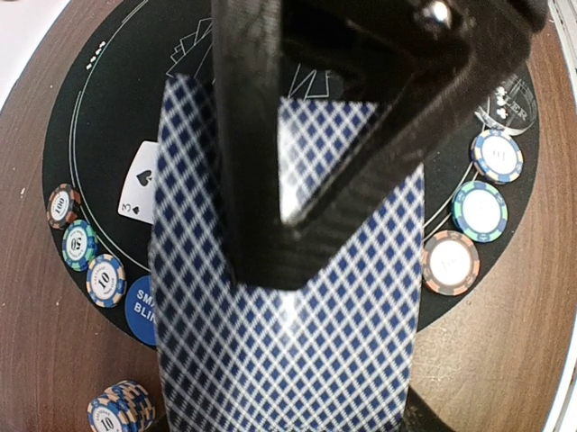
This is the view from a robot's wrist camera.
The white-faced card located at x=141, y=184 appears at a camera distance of 8.2 inches.
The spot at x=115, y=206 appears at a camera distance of 8.3 inches.
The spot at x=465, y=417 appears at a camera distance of 6.0 inches.
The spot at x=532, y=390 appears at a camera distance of 5.8 inches.
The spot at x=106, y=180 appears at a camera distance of 8.5 inches.
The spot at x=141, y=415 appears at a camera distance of 6.4 inches.
